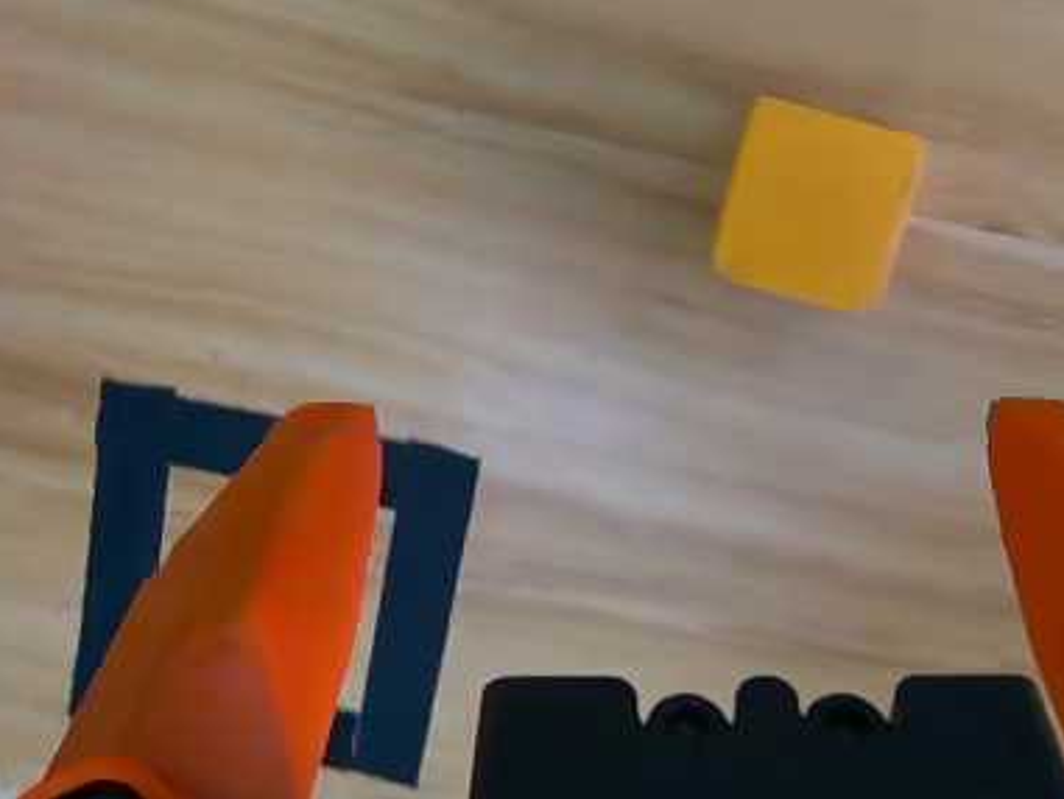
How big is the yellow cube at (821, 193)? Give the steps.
Physical size ≈ 4.0 cm
Endpoints: (793, 298), (842, 117)
Size in pixels = √((842 − 793)² + (298 − 117)²) = 188 px
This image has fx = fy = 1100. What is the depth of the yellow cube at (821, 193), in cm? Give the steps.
Depth = focal length × physical size / size in pixels = 1100 × 4.0 / 188 = 23.4 cm
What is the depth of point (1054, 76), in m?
0.266
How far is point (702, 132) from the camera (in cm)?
27.1
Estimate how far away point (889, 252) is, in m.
0.237
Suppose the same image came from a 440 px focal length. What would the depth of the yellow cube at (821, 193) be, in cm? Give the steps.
Depth = focal length × physical size / size in pixels = 440 × 4.0 / 188 = 9.4 cm
